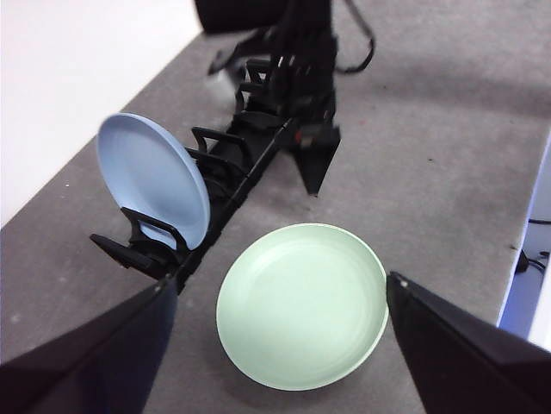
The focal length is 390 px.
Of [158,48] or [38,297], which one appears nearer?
[38,297]

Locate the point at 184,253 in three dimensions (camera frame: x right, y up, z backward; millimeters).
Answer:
(-132, -62, -530)

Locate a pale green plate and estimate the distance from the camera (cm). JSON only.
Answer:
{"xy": [301, 304], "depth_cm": 46.5}

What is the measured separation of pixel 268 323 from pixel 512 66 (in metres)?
0.536

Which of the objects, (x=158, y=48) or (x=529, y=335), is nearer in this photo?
(x=529, y=335)

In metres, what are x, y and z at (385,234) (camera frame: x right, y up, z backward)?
(0.130, -0.033, -0.493)

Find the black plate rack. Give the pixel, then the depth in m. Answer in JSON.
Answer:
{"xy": [237, 185], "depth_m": 0.584}

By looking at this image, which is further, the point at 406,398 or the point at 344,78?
the point at 344,78

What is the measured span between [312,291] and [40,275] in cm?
43.7

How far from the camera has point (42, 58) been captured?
689 mm

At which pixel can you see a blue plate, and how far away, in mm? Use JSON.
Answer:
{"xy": [151, 177], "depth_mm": 536}

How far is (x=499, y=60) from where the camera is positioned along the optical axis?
625 mm

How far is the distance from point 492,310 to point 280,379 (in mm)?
230

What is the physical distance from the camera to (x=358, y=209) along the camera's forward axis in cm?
52.7

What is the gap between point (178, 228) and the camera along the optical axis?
537 millimetres

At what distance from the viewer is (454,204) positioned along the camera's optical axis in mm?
490

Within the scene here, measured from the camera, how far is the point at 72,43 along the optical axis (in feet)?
2.384

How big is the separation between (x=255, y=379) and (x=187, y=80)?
658 mm

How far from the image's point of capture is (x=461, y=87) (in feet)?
2.007

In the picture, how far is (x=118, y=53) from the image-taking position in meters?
0.814
